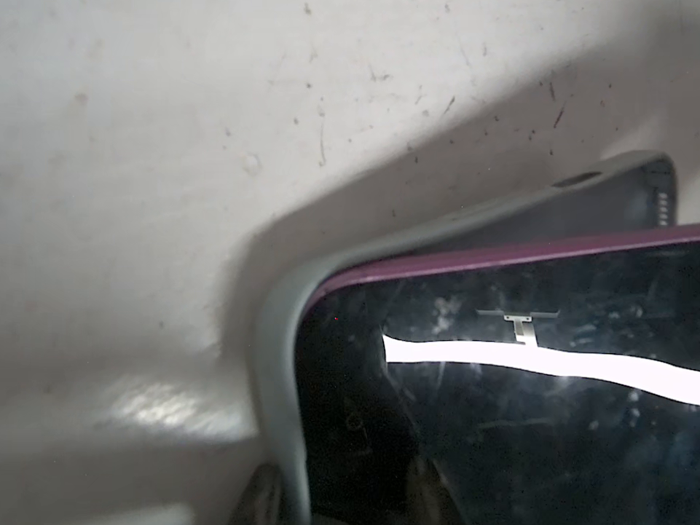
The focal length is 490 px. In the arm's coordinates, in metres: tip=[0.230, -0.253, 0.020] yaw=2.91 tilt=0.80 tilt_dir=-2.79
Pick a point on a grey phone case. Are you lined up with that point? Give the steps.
Grey phone case: at (280, 382)
Going straight down, the gripper lands at: (336, 486)
Offset right in the image: about -0.011 m
Offset up in the image: about 0.021 m
Image right, in the arm's axes = (cos(yaw), sin(yaw)) = (cos(2.91), sin(2.91)) = (-0.973, 0.230)
Image up, in the arm's axes = (-sin(yaw), cos(yaw)) = (-0.230, -0.973)
Move = offset right * image right + offset up * image up = -0.011 * (-0.973, 0.230) + 0.021 * (-0.230, -0.973) = (0.006, -0.023) m
Goal = tip + move = (0.230, -0.253) + (0.006, -0.023) = (0.236, -0.276) m
Distance to move = sqrt(0.006^2 + (-0.023)^2) = 0.024 m
Lined up (within 0.02 m)? 0.024 >= 0.02, so no
